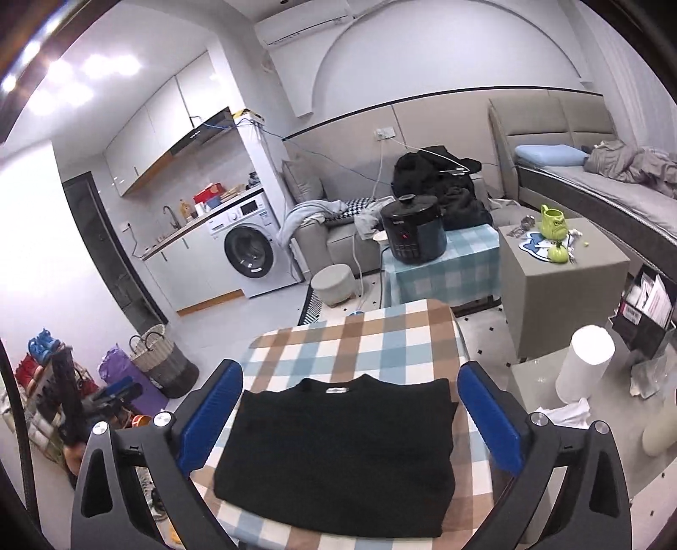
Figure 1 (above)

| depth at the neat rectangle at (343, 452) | 46 cm |
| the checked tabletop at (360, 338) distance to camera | 79 cm |
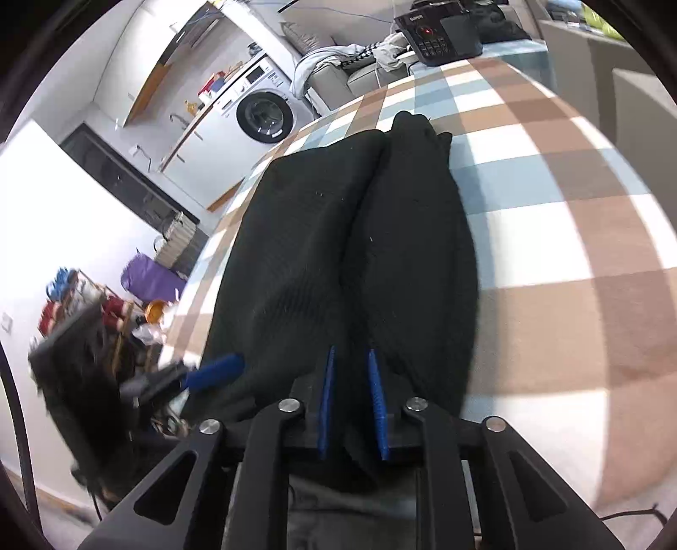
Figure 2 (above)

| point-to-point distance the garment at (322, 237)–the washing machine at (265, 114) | 223 cm |
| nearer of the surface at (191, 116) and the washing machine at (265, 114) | The washing machine at (265, 114) |
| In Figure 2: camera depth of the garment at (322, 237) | 18 cm |
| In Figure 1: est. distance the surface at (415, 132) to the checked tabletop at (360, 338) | 231 cm |
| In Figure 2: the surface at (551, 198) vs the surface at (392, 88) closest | The surface at (551, 198) |
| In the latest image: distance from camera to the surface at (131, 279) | 125 cm |
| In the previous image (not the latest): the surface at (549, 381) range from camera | 37 cm |
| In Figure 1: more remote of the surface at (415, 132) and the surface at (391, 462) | The surface at (415, 132) |
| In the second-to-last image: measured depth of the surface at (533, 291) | 67 cm |
